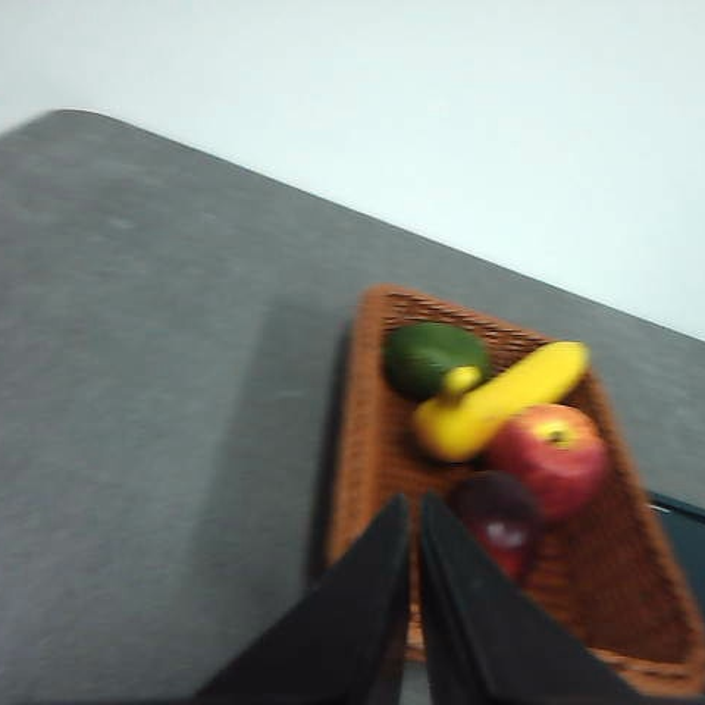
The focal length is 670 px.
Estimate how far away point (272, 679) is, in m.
0.070
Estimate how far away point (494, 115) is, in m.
0.702
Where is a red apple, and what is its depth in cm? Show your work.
Position in the image: (551, 457)
Edge pixels: (513, 419), (595, 493)
Span in pixels = √((595 - 513)² + (493 - 419)²) = 110 px
True span ≈ 6.4 cm
Distance = focal length · true span / span in pixels = 670 · 6.4 / 110 = 39.0 cm
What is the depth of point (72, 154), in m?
0.607
